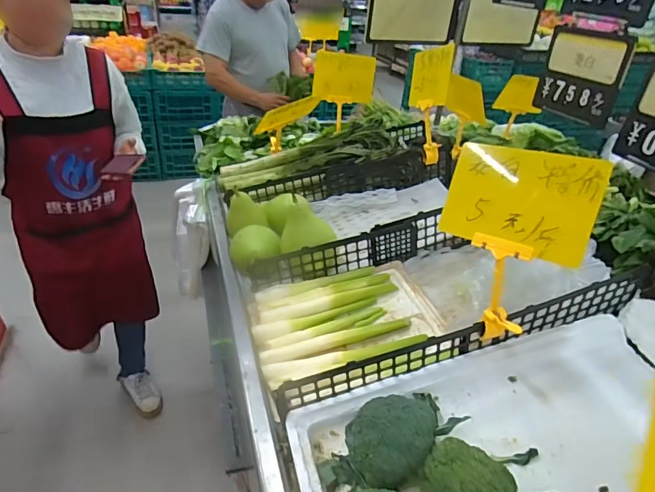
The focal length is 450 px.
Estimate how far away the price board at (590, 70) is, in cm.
105.9
